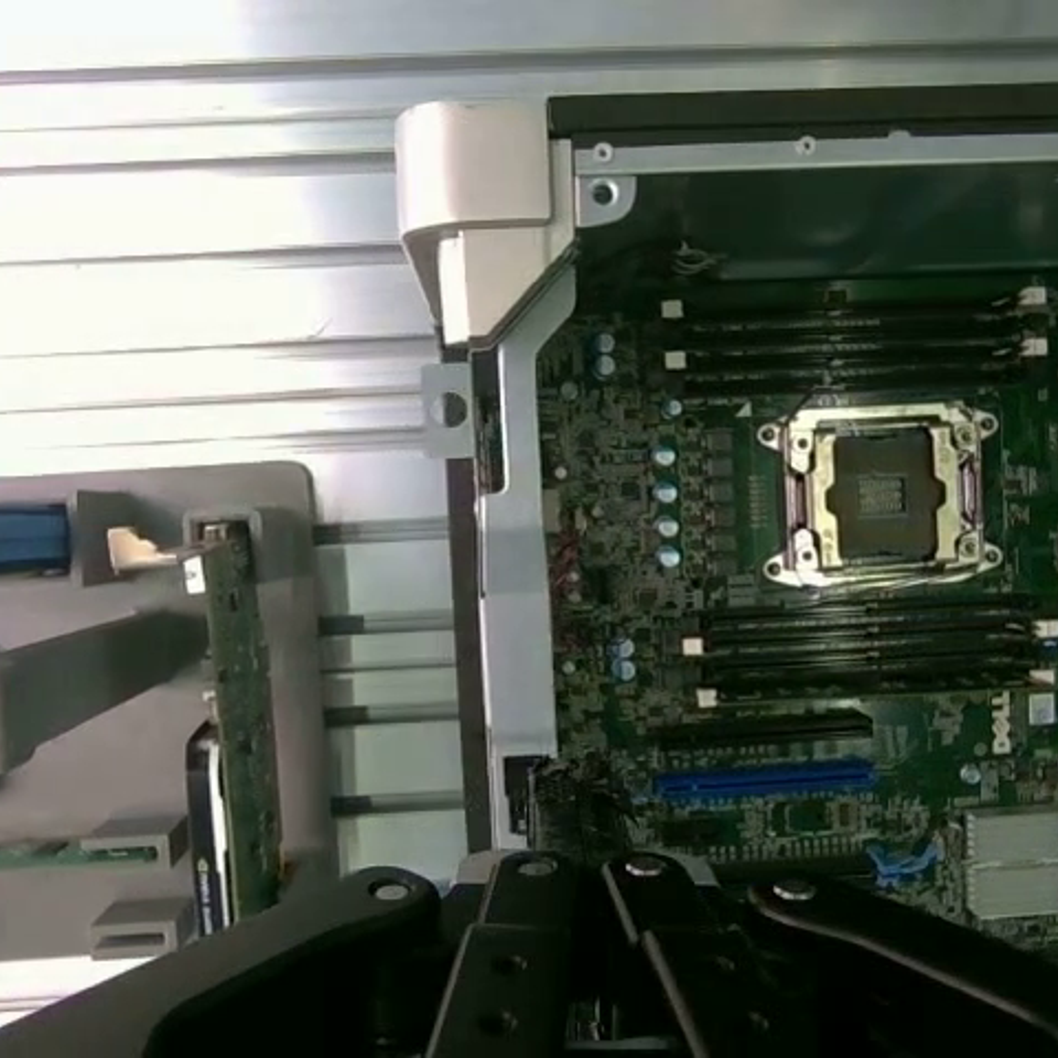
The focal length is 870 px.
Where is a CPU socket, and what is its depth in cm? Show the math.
Pixel: (884, 512)
Edges: (786, 500), (982, 490)
Size in the image = sqrt((982 - 786)^2 + (500 - 490)^2) = 196 px
True size: about 8.3 cm
Depth = focal length * true size / size in the image = 870 * 8.3 / 196 = 36.8 cm
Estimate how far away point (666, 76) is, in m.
0.371
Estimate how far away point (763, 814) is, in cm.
36.8
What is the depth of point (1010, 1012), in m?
0.079
